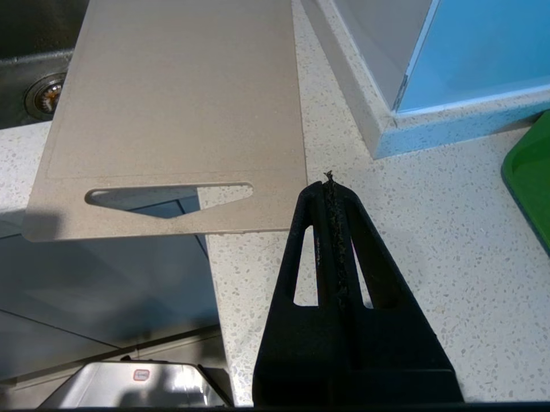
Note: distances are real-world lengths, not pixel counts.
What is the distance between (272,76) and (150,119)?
139mm

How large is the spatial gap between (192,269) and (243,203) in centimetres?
32.4

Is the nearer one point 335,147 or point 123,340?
point 335,147

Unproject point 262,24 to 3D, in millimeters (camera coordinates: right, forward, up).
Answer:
(-15, 454, 223)

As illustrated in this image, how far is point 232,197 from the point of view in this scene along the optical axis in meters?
0.347

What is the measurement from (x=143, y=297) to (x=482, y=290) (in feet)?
1.932

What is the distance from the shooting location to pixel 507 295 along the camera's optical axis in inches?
11.83

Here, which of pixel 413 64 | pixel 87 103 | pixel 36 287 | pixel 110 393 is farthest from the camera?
pixel 110 393

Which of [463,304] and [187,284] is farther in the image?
[187,284]

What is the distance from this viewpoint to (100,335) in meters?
0.861

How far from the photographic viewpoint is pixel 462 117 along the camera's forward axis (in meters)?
0.340

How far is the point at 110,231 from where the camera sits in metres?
0.331

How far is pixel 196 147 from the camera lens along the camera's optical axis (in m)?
0.370

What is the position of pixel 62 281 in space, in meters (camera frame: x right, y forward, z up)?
(-0.308, 0.548, -0.110)

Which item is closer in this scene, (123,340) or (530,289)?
(530,289)

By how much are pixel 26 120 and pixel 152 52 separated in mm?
406

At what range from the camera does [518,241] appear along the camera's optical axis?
32.5cm

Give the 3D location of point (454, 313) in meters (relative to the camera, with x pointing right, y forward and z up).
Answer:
(0.146, 0.293, -0.088)

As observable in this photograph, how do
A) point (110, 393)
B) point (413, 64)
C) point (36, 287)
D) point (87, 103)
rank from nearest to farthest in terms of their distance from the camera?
point (413, 64)
point (87, 103)
point (36, 287)
point (110, 393)

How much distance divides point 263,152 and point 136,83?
16.8 centimetres

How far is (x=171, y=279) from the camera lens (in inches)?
25.50

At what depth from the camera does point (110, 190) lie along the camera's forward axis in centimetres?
35.1

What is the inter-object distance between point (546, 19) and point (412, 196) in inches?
6.77
